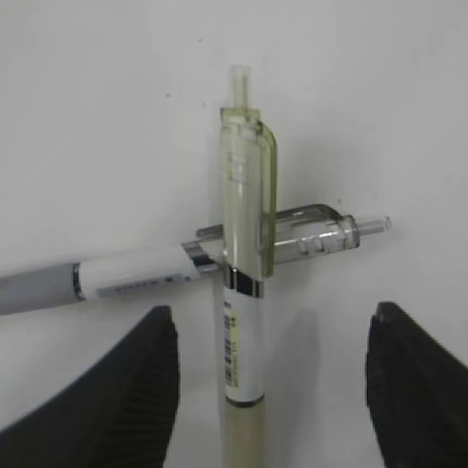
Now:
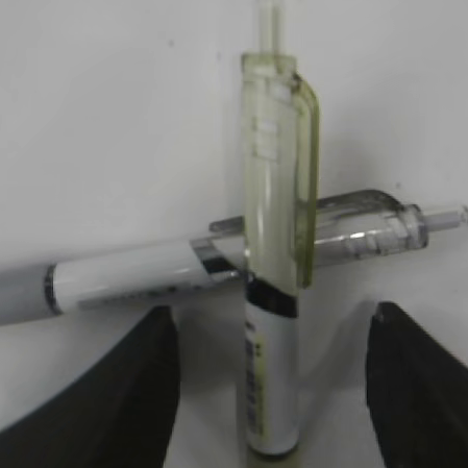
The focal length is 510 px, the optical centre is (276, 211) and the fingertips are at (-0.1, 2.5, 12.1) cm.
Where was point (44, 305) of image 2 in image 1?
[72, 293]
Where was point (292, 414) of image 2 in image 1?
[259, 371]
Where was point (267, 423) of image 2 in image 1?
[240, 378]
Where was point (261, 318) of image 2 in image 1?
[235, 298]
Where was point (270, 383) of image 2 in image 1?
[242, 347]
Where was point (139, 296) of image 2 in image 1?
[143, 285]
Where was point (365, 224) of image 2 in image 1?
[313, 230]
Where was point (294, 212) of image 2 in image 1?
[260, 221]
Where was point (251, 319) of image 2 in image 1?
[228, 299]
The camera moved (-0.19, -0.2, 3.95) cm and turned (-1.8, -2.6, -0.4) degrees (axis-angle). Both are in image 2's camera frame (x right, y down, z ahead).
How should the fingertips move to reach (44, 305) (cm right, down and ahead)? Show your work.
Match in image 1: (72, 293)
Lens distortion: small
Corrected for the turn = (72, 293) rotated by (1.8, 2.6, 0.4) degrees = (99, 274)
Parallax in x = 99 − 44 = 55 px
Pixels from centre = 99 − 276 = -177 px
Depth = (focal length × move right − pixels from centre × move ahead) ÷ parallax = (510 × (-0.19) − (-177) × 3.95) ÷ 55 = (-96.9 − (-699.15)) ÷ 55 = 602.25 ÷ 55 = 10.9 cm
Right of the camera = (x − centre x) × depth ÷ focal length = (44 − 276) × 10.9 ÷ 510 = -5.0 cm
Down from the camera = (y − centre y) × depth ÷ focal length = (305 − 211) × 10.9 ÷ 510 = 2.0 cm
From the fingertips = (right, down, depth) − fingertips = (-5.0, 2.0, 10.9) − (-0.1, 2.5, 12.1) = (-4.9, -0.5, -1.2) cm
Between the fingers? maybe
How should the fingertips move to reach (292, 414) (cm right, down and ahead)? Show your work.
Match in image 1: (259, 371)
Lens distortion: small
Corrected for the turn = (259, 371) rotated by (1.8, 2.6, 0.4) degrees = (281, 353)
Parallax in y = 353 − 414 = -61 px
Pixels from centre = 353 − 211 = 142 px
Depth = (focal length × move down − pixels from centre × move ahead) ÷ parallax = (510 × (-0.2) − 142 × 3.95) ÷ (-61) = (-102 − 560.9) ÷ (-61) = -662.9 ÷ (-61) = 10.9 cm
Right of the camera = (x − centre x) × depth ÷ focal length = (292 − 276) × 10.9 ÷ 510 = 0.3 cm
Down from the camera = (y − centre y) × depth ÷ focal length = (414 − 211) × 10.9 ÷ 510 = 4.3 cm
From the fingertips = (right, down, depth) − fingertips = (0.3, 4.3, 10.9) − (-0.1, 2.5, 12.1) = (0.4, 1.8, -1.2) cm
Between the fingers? maybe
